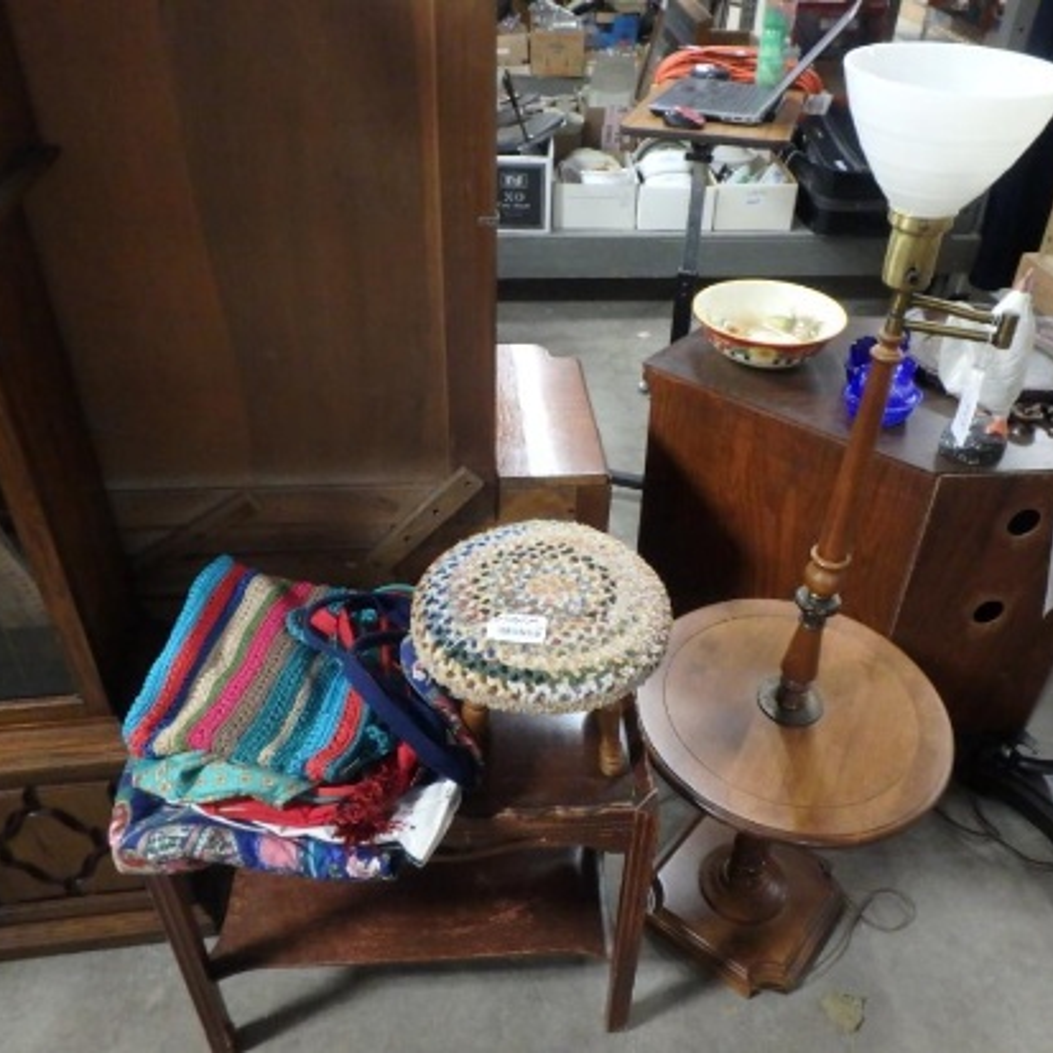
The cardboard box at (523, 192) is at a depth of 3.6 m.
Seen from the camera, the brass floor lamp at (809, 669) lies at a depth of 1.7 m.
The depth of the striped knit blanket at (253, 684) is 1.7 m.
